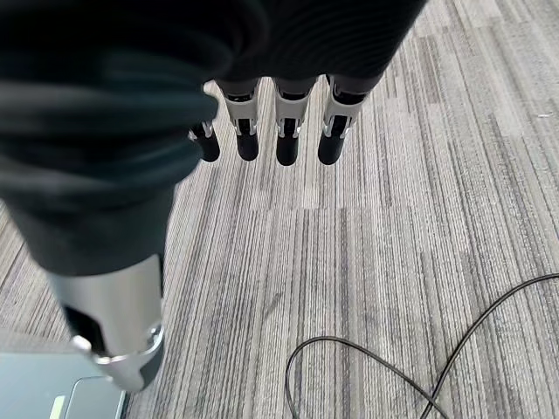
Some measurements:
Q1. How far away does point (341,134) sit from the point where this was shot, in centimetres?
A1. Estimated at 13.5 centimetres.

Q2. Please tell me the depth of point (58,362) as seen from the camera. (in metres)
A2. Around 0.377 metres.

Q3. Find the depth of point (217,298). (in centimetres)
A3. Somewhere near 50.6 centimetres.

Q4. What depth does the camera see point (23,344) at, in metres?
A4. It's roughly 0.543 metres from the lens.

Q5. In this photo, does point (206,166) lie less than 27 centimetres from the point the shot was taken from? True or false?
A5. False

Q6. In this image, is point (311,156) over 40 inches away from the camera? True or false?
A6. False

